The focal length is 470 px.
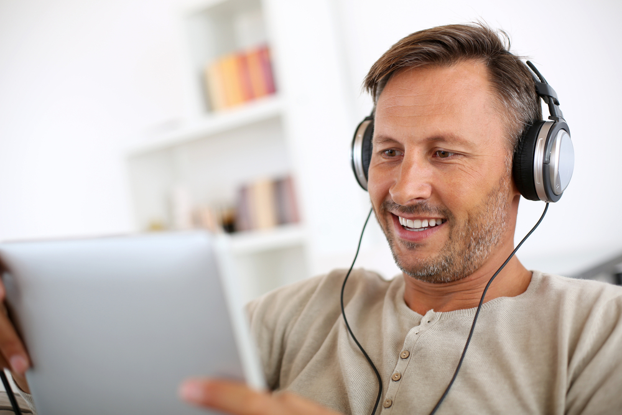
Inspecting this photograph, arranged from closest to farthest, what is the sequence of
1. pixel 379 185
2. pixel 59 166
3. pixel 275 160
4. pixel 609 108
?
pixel 379 185 < pixel 609 108 < pixel 275 160 < pixel 59 166

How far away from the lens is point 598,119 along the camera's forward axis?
4.11 feet

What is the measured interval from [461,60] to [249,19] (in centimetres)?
173

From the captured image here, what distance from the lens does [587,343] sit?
28.1 inches

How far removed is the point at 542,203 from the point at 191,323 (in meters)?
1.10

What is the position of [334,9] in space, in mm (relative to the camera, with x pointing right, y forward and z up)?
(100, 2025, 845)

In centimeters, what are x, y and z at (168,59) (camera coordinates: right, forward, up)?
(-85, 285, 89)

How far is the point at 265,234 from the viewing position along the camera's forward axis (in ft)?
7.40

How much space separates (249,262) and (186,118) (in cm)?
90

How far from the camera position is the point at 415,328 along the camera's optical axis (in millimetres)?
867

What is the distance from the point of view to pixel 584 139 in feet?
4.16

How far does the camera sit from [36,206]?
3.18m

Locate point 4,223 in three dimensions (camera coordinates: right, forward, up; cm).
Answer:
(-205, 317, -11)

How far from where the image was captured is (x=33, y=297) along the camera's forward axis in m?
0.65

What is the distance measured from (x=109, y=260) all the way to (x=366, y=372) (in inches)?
20.5

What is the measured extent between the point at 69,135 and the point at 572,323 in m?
3.15

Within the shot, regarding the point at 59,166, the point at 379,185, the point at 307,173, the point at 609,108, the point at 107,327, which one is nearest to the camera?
the point at 107,327

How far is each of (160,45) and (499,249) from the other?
2.53 m

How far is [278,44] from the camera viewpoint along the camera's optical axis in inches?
81.0

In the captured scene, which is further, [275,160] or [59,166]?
[59,166]

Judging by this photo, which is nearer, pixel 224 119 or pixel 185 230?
pixel 185 230

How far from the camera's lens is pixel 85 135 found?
309 cm

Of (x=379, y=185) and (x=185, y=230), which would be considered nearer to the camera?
(x=185, y=230)
